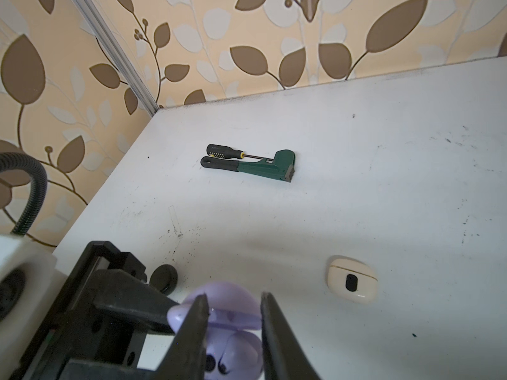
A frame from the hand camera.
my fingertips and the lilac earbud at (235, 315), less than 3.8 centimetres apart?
Yep.
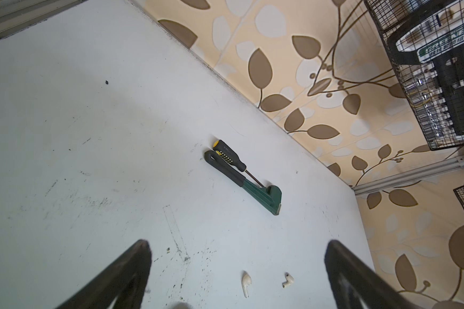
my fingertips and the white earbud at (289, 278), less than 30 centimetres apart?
Nope.
